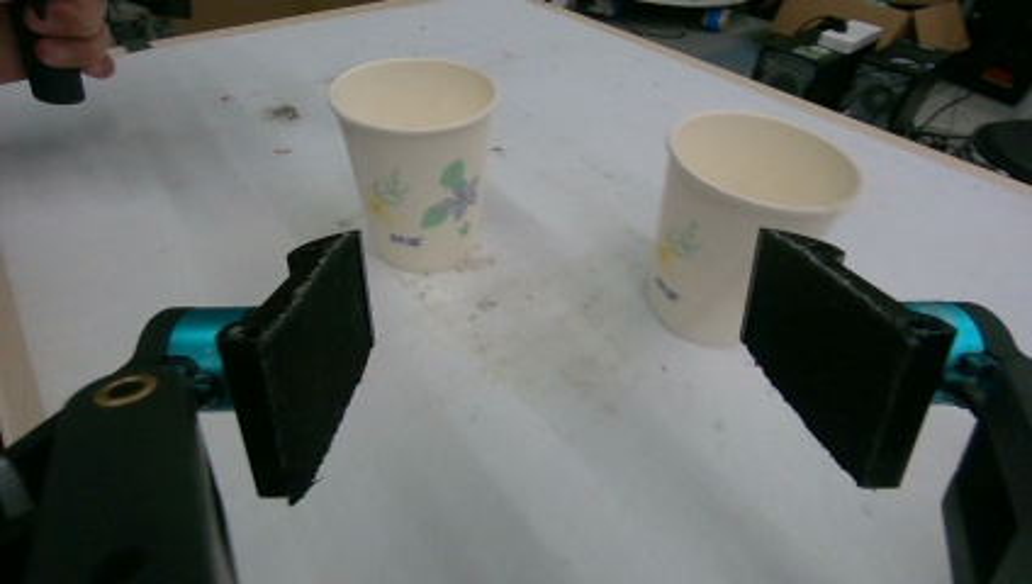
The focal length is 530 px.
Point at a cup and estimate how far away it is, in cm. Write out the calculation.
Location: (758, 176)
Edges: (648, 301), (795, 126)
Apparent size = sqrt((795 - 648)^2 + (301 - 126)^2) = 229 px
Actual size ≈ 9.5 cm
Distance from the camera = focal length * actual size / apparent size = 530 * 9.5 / 229 = 22.0 cm
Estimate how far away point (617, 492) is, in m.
0.183
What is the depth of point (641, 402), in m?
0.211
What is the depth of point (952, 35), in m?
2.145
